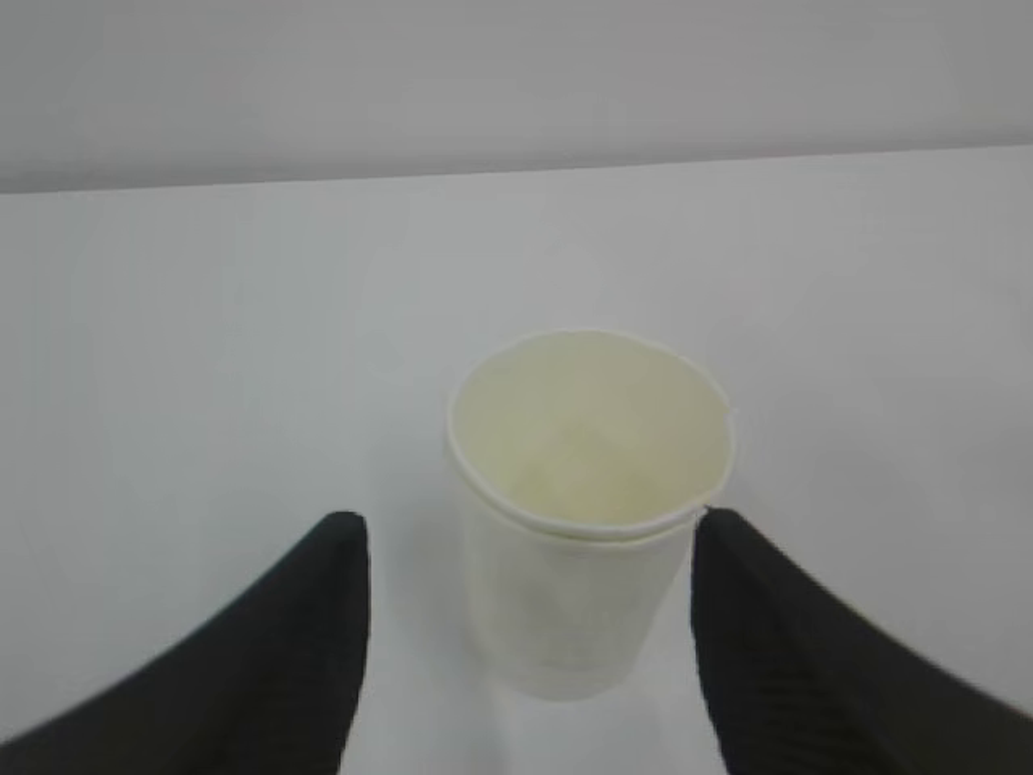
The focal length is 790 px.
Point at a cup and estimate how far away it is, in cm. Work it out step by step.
Position in the image: (593, 439)
Edge pixels: (482, 650), (640, 339)
Size in the image = sqrt((640 - 482)^2 + (650 - 339)^2) = 349 px
Actual size: about 9.7 cm
Depth = focal length * actual size / size in the image = 790 * 9.7 / 349 = 22.0 cm
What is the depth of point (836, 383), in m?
0.333
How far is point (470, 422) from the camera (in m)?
0.200
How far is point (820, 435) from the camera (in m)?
0.307
